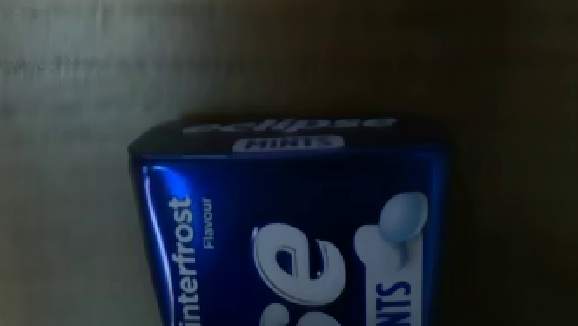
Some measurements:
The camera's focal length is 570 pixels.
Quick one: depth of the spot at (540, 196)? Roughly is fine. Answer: Approximately 0.09m.
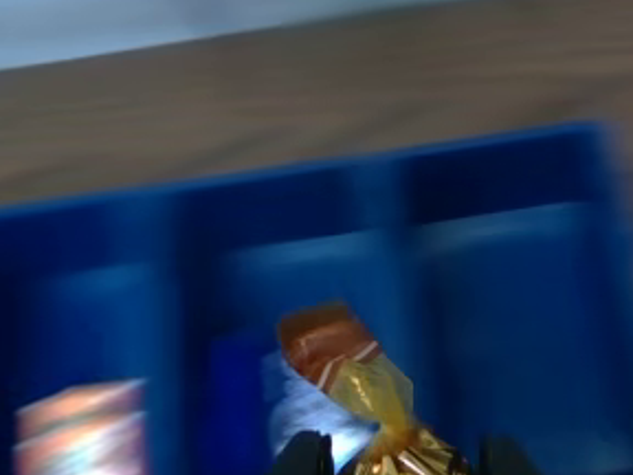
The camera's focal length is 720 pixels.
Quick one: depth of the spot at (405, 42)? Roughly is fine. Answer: Approximately 0.41m.
